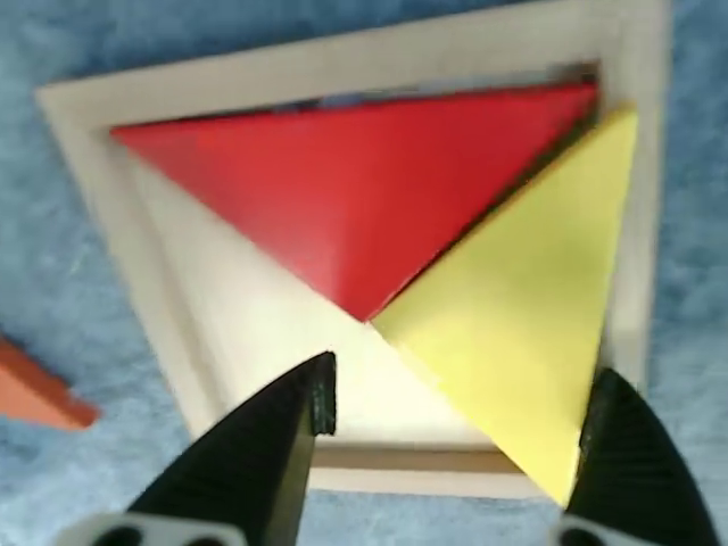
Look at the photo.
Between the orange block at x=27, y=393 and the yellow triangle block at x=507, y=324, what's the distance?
roughly 142 mm
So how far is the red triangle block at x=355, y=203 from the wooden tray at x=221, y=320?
Estimated: 56 mm.
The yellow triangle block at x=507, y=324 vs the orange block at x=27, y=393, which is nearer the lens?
The yellow triangle block, it seems.
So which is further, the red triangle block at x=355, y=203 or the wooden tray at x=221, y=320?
The wooden tray is the more distant one.
